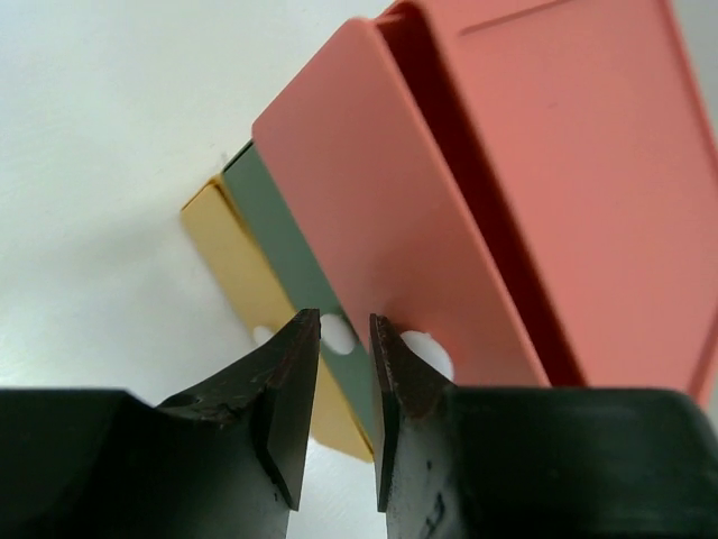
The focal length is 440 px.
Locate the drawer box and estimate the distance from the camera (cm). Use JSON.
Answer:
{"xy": [540, 167], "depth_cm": 12.9}

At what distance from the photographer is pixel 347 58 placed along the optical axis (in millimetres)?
108

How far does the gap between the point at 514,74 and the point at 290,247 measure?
0.117m

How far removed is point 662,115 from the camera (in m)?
0.201

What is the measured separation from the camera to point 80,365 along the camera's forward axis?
23.7 cm

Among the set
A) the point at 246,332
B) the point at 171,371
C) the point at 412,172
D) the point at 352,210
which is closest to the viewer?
the point at 412,172

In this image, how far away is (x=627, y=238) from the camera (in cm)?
16.1

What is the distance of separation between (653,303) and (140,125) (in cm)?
29.1

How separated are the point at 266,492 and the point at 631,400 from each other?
0.069 m

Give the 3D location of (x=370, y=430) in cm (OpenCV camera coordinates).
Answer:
(0.6, 8.5, 24.0)

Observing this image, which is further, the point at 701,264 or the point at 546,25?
the point at 701,264

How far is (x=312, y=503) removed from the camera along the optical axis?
30.7 centimetres

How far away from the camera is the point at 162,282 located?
0.880ft

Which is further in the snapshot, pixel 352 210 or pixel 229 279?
pixel 229 279

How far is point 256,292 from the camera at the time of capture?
252 millimetres

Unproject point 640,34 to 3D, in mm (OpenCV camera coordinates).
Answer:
(126, -108, 196)

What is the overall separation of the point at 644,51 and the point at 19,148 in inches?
12.42

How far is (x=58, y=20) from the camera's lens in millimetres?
255
